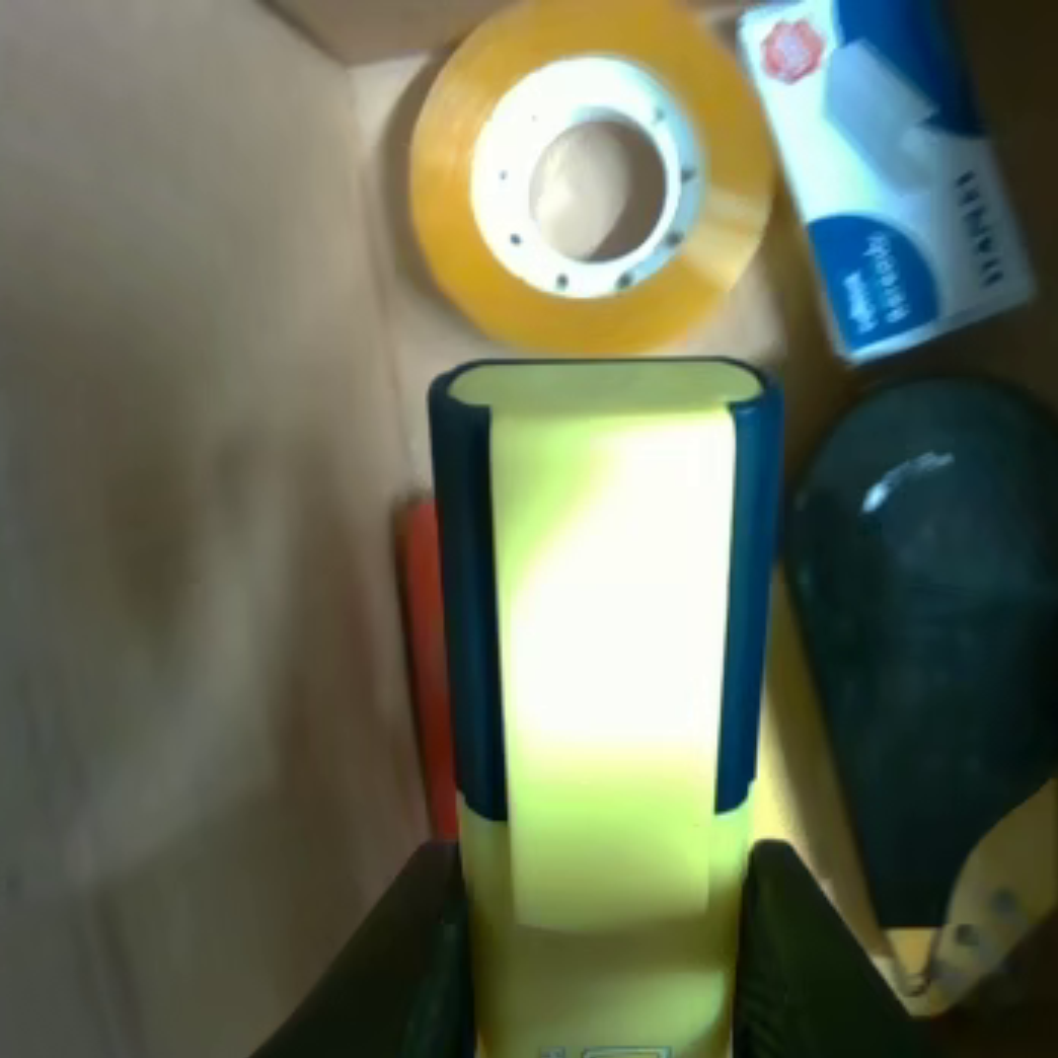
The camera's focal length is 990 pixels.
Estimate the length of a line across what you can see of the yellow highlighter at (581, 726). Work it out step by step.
Physical size ≈ 2.1 cm
Edges: (454, 726), (755, 726)
Size in the image = 755 - 454 = 301 px
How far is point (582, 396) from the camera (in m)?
0.07
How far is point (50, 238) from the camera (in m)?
0.09
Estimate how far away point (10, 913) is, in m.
0.08
